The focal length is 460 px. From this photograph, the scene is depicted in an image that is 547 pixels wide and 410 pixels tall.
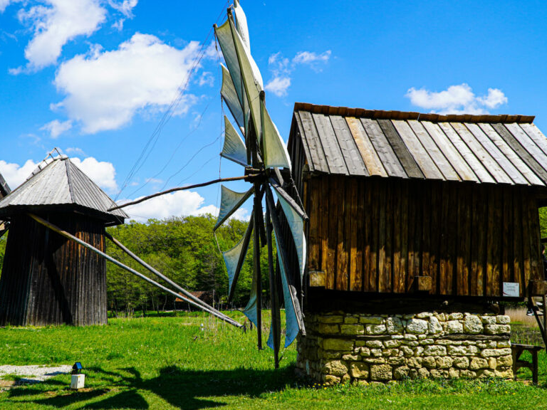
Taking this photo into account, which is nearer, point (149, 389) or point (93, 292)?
point (149, 389)

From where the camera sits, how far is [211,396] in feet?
32.9

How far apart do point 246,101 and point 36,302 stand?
14.7 metres

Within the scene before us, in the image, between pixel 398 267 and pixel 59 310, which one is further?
pixel 59 310

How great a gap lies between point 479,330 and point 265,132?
6.70 meters

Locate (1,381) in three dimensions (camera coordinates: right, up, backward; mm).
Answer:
(-6698, -4349, -10904)

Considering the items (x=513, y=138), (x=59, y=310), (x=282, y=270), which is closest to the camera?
(x=282, y=270)

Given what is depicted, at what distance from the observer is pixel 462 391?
997cm

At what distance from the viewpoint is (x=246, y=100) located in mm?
10724

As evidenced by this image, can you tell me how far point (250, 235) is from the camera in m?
11.8

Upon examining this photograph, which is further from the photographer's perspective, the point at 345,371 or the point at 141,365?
the point at 141,365

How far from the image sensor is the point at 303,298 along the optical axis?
9663 millimetres

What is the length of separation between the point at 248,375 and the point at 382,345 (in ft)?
12.6

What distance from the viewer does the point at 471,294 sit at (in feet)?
35.4

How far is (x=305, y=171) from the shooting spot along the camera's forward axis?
10240mm

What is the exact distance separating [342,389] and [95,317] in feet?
49.3

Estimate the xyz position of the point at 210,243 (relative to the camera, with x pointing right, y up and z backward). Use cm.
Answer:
(-803, -493, -5788)

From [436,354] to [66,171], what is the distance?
62.4ft

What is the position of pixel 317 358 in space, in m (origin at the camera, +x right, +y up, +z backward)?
(1.00, -3.53, -10.65)

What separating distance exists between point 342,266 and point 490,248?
3633 millimetres

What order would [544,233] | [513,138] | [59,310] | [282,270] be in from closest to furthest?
[282,270] < [513,138] < [59,310] < [544,233]

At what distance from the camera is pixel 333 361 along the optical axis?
10.2 m

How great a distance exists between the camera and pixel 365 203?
10637 millimetres
